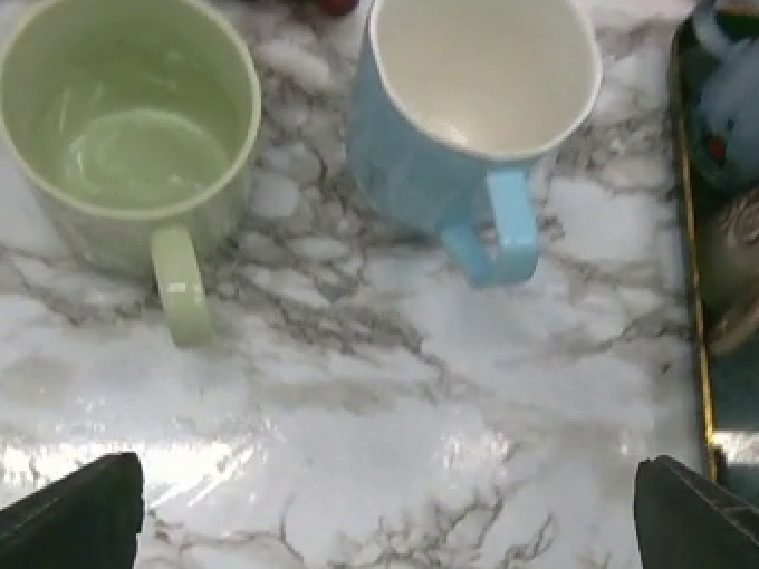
Measure the gap from the fingertips to the blue mug seen at (478, 65). Give it in centimeters.
Answer: 22.0
Where along the depth axis is the pale green mug seen at (128, 108), counting from the camera? Give it in centimeters.
Answer: 37.1
left/right distance from the fingertips to the pale green mug seen at (128, 108)
Give it in centimeters.
Answer: left 11.9
